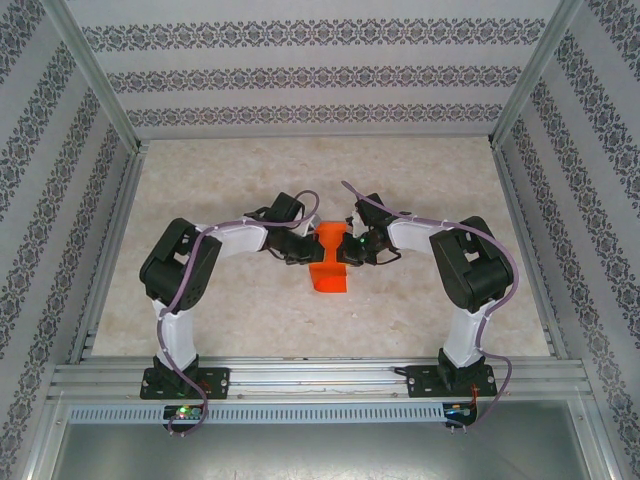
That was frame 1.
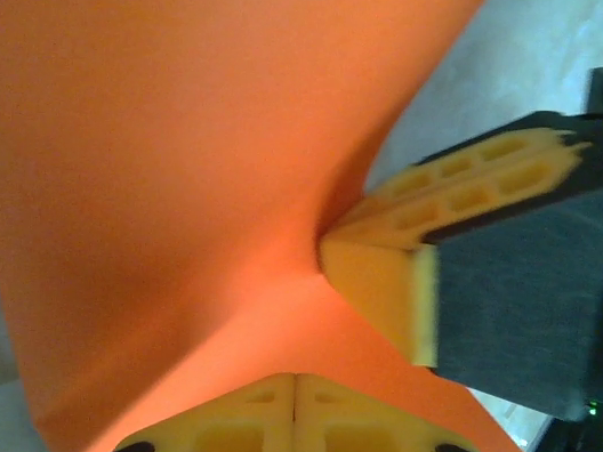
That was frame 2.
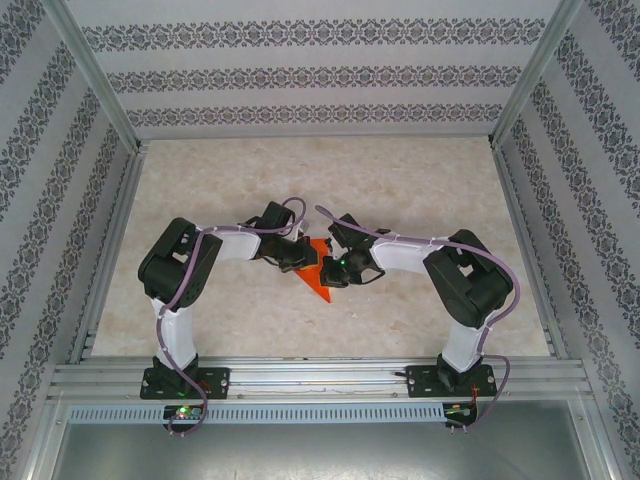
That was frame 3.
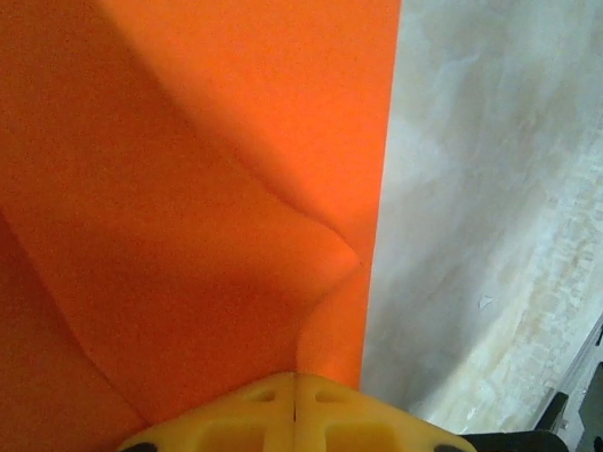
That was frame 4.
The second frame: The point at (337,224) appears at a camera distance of 124mm.
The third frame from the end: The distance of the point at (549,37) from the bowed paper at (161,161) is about 195mm.
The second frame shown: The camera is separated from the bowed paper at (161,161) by 88mm.
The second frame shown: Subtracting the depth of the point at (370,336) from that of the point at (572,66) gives 81mm.
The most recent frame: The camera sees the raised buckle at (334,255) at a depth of 92mm.
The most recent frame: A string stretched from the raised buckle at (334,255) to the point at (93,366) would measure 49mm.
